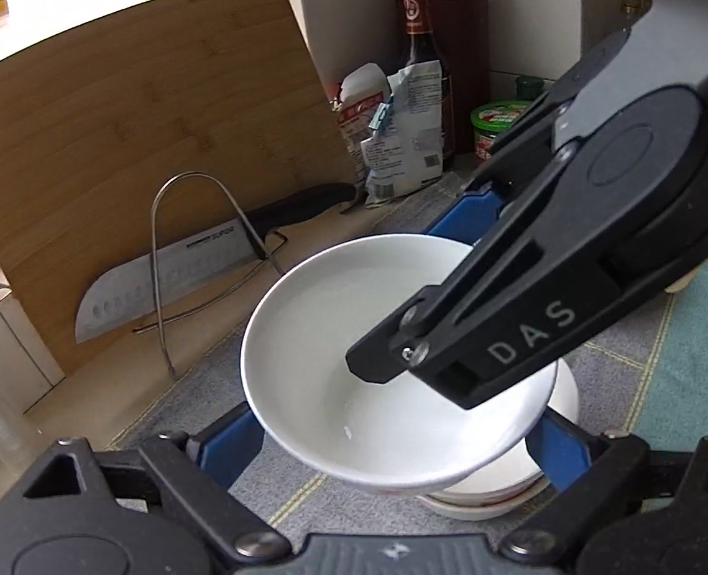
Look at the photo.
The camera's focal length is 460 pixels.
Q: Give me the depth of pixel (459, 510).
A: 205 mm
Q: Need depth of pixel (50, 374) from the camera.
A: 387 mm
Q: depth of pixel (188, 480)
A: 80 mm
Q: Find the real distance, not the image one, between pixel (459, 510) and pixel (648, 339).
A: 235 mm
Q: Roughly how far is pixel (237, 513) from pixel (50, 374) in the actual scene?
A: 430 mm
